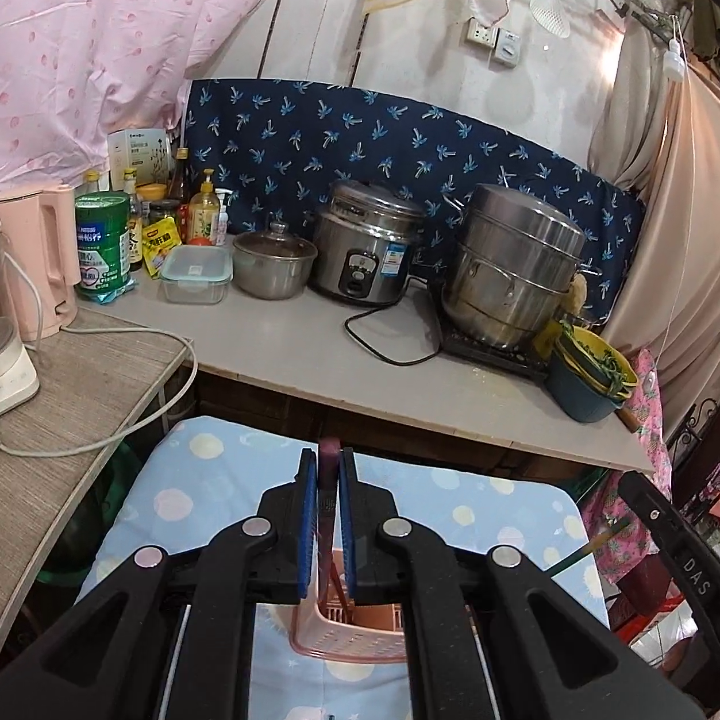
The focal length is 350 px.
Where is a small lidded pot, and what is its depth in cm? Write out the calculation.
Pixel: (272, 264)
Endpoints: (274, 222), (274, 300)
Size in pixels = 300 - 222 = 78 px
Real size ≈ 17.2 cm
Distance = focal length * real size / size in pixels = 350 * 17.2 / 78 = 77.2 cm
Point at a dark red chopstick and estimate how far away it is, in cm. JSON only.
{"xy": [328, 453], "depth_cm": 11.6}
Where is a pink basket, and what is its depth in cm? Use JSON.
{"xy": [349, 628], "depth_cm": 18.7}
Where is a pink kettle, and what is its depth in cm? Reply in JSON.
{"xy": [38, 258], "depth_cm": 37.9}
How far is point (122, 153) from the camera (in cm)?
67.6
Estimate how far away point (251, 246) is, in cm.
70.8
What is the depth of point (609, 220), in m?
0.740
